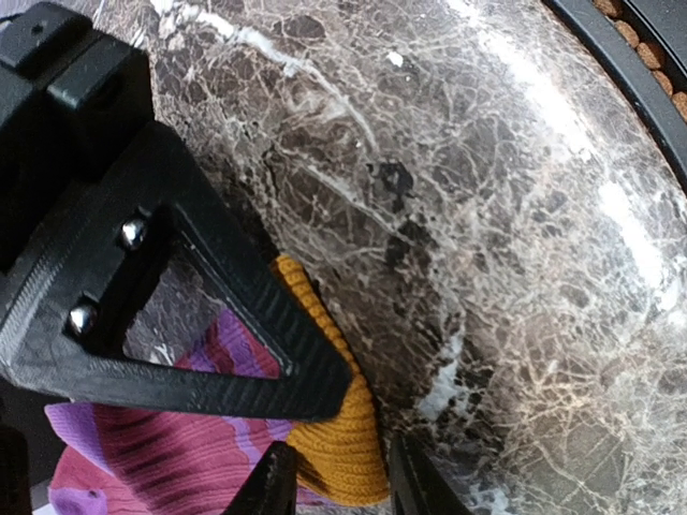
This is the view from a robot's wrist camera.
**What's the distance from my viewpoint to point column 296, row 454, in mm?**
Roughly 95 mm from the viewpoint.

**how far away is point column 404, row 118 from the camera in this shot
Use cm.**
I'd estimate 8.8 cm.

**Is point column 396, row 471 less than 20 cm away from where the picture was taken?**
Yes

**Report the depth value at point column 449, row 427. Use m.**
Approximately 0.092 m.

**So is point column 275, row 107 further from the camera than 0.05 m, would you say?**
Yes

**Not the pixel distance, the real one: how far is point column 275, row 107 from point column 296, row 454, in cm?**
Roughly 10.2 cm.

